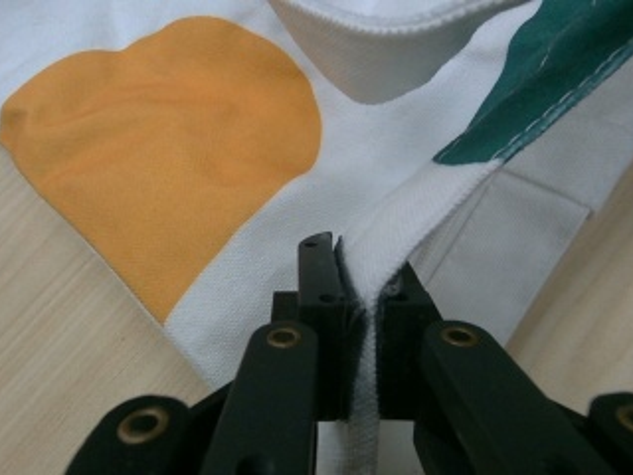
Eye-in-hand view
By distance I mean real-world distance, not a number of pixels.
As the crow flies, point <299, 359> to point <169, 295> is 83mm.
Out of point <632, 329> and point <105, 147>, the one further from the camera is point <105, 147>.
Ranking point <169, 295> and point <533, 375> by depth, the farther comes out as point <169, 295>.
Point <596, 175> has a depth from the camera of 119mm.
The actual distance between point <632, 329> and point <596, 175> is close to 42mm.
